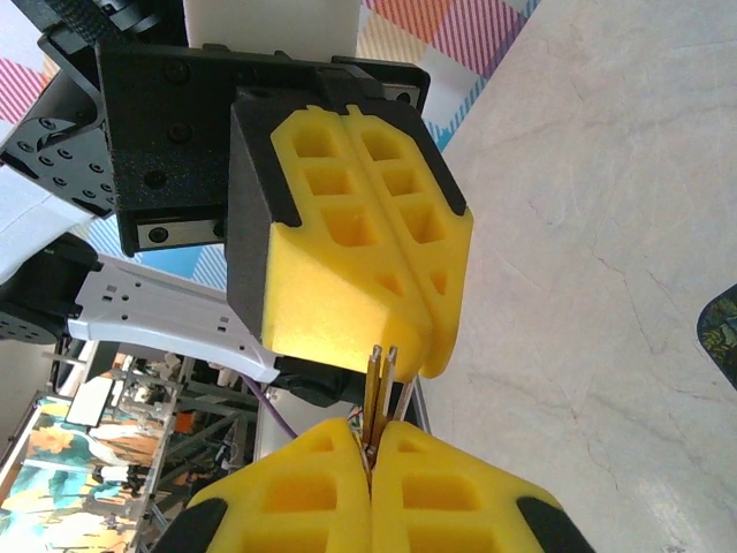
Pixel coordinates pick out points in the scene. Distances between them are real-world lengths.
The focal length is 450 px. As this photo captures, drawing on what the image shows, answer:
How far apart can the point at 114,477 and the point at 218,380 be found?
39.05 inches

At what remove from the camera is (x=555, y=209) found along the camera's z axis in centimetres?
39.0

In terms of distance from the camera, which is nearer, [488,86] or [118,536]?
[488,86]

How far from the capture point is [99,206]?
23.7 cm

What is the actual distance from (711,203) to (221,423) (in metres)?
3.887

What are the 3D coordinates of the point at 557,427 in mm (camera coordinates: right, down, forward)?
(137, 105, 316)

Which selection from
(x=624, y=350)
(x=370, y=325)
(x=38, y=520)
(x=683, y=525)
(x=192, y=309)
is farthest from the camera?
(x=38, y=520)

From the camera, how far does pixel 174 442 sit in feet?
11.875

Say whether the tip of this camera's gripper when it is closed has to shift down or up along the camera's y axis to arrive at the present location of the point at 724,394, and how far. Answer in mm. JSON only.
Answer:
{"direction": "down", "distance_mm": 25}

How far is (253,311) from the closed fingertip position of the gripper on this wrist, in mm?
43

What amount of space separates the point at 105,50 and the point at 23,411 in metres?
4.232

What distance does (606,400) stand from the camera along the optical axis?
0.290m

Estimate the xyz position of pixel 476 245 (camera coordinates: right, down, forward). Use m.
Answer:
(0.121, -0.034, 0.484)

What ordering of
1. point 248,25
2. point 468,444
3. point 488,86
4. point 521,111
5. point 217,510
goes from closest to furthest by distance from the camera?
point 217,510, point 248,25, point 468,444, point 521,111, point 488,86

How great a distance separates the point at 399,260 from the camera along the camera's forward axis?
9.3 centimetres

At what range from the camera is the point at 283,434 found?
850 mm

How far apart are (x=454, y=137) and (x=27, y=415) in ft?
12.940

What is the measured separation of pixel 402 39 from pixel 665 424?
53.8 cm

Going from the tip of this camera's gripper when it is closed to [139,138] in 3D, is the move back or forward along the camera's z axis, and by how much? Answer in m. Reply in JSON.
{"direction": "forward", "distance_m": 0.023}

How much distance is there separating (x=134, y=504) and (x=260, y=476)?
375.4 cm

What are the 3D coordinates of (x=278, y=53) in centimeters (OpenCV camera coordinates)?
(-2.4, -6.3, 12.6)

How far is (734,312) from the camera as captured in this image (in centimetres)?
16.8

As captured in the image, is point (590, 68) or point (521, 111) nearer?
point (590, 68)

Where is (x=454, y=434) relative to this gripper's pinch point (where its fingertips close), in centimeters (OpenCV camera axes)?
(8.2, 10.9, 32.3)

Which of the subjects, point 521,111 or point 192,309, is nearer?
point 192,309

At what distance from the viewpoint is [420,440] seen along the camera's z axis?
0.266 feet

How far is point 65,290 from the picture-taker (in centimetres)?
39.4
